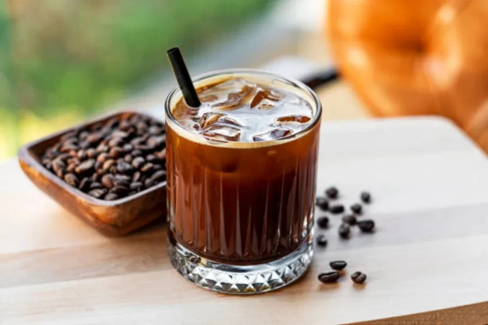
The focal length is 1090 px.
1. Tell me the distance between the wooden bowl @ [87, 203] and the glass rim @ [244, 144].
0.108 meters
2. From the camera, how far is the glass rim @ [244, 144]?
0.553 meters
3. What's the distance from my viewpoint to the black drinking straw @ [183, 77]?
0.588 meters
